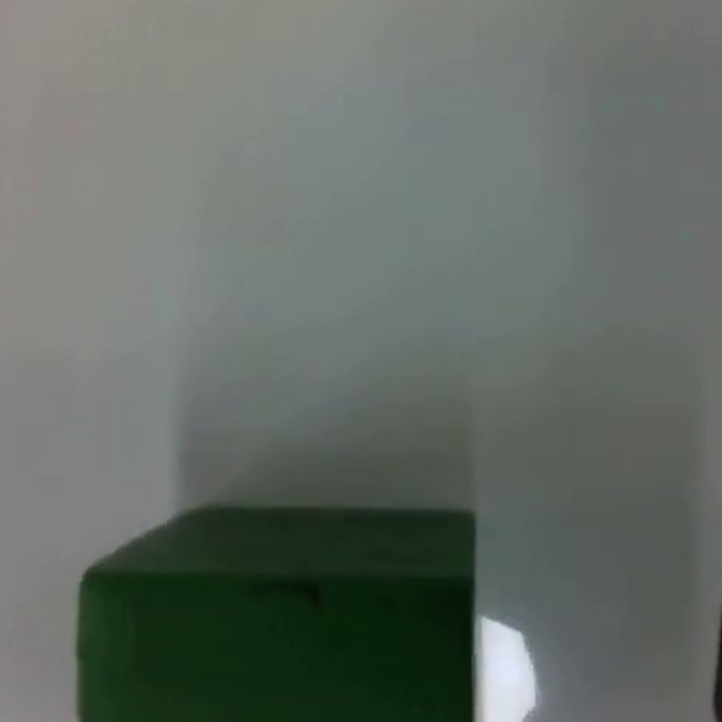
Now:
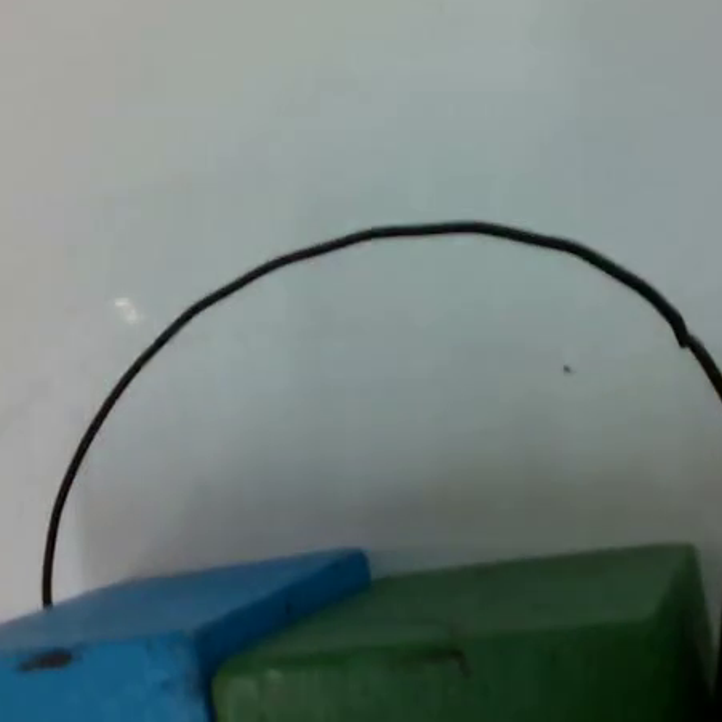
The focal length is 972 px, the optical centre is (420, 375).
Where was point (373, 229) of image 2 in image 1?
out of view
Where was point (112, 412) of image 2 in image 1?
out of view
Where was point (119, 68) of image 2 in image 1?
out of view
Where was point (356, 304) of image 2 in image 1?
out of view
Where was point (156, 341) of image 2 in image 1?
out of view
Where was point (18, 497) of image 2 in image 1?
out of view
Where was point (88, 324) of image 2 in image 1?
out of view
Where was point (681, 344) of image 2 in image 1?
out of view
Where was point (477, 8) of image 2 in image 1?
out of view
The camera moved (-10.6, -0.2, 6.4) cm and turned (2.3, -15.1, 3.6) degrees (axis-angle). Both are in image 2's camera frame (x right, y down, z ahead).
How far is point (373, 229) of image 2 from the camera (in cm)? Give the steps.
Match in image 1: out of view, so can't triangulate
Estimated depth ≈ 15.9 cm
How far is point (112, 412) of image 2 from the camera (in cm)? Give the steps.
Match in image 1: out of view, so can't triangulate
Estimated depth ≈ 17.5 cm
